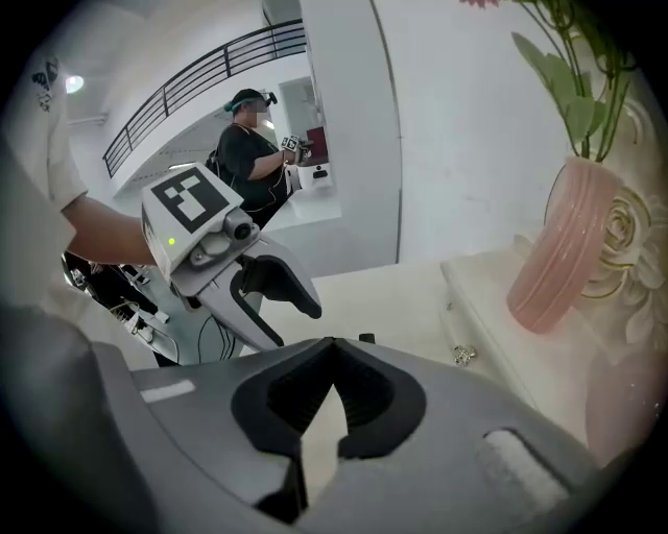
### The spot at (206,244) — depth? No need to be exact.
Somewhere near 5 inches.

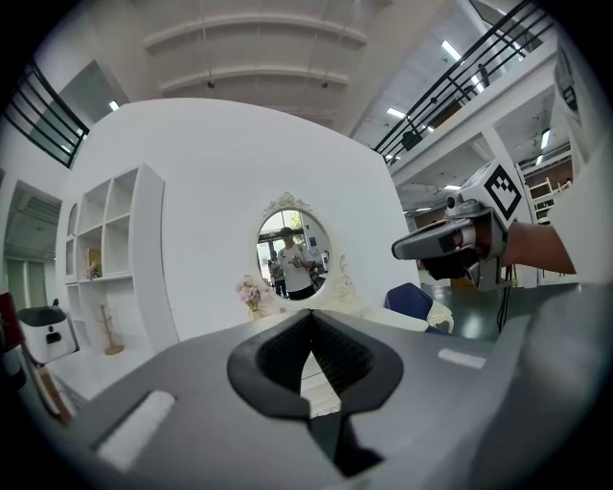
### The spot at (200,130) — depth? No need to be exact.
Somewhere near 32 inches.

